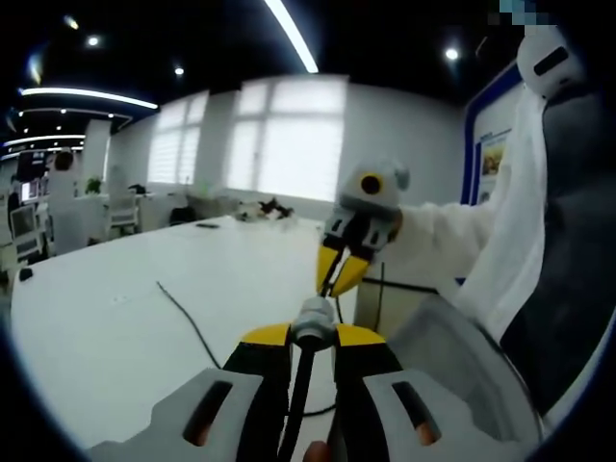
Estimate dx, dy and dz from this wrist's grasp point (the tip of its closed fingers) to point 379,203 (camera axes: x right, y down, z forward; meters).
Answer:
(0.082, -0.095, 0.125)

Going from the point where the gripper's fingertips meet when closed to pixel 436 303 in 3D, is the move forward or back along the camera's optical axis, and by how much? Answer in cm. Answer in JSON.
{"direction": "forward", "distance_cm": 11.5}

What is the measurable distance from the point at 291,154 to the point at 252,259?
6.236ft

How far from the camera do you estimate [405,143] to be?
80.88 inches

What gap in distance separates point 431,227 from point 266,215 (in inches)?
63.55

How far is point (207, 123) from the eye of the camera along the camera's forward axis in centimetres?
260.1

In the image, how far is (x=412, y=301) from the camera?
219.7 cm

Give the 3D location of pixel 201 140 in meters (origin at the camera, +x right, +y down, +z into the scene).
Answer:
(-1.735, -1.474, 2.667)

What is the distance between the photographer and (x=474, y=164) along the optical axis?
1.647 meters

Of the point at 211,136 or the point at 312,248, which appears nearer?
the point at 312,248

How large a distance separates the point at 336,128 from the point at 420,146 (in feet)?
3.414

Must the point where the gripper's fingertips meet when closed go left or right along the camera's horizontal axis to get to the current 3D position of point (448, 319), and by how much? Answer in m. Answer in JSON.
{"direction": "right", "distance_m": 0.171}

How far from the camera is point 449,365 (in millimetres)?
159

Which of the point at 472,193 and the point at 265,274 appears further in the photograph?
the point at 472,193

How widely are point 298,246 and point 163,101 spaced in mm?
4359

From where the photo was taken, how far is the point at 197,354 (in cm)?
31.1

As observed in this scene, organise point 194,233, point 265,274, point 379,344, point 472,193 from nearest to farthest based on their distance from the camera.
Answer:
point 379,344, point 265,274, point 194,233, point 472,193

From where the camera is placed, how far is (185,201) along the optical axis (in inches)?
63.81

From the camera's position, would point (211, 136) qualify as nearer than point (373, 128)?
No

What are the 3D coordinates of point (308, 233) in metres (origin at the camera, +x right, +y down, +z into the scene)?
(-0.016, 0.006, 1.538)

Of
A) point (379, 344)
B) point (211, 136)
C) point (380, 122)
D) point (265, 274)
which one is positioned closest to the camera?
point (379, 344)

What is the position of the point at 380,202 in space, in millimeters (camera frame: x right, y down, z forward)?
(87, -37, 240)

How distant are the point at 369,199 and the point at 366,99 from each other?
2493 millimetres

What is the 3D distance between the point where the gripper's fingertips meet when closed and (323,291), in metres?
0.076

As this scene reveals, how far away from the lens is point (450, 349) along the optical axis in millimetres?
170

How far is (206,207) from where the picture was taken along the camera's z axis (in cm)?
260.7

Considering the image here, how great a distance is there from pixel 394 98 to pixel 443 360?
105.95 inches
